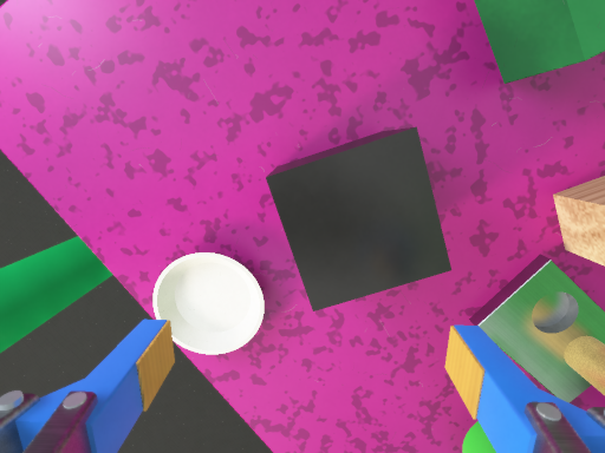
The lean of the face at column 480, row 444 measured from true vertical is 9°.
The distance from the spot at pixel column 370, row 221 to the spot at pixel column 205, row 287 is 123 mm.
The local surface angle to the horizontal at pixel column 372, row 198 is 0°.
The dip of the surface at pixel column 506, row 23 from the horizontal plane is 90°.
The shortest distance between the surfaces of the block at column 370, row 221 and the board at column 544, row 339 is 71 mm.
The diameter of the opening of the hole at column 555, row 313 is 28 mm.
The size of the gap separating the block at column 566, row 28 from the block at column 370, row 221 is 71 mm.
